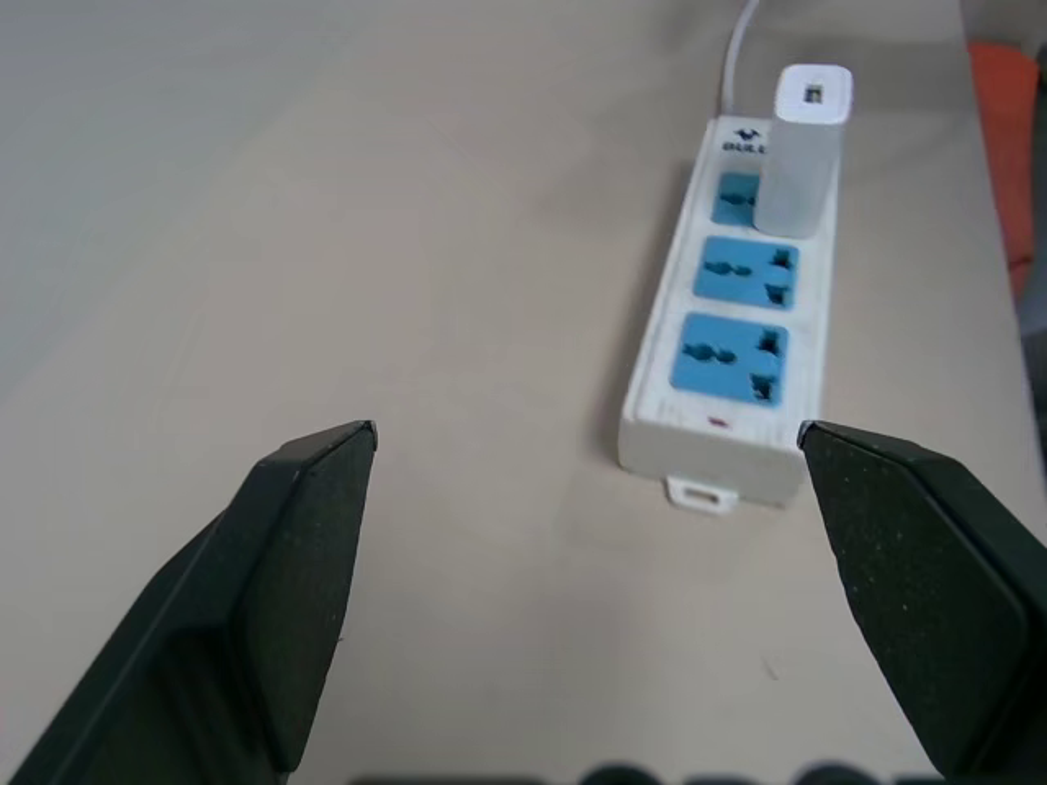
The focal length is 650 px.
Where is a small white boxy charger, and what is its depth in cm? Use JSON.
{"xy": [812, 97], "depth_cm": 20.7}
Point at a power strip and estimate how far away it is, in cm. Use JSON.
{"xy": [725, 385], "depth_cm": 19.7}
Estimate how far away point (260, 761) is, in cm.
6.8
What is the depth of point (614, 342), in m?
0.260
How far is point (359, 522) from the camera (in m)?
0.096
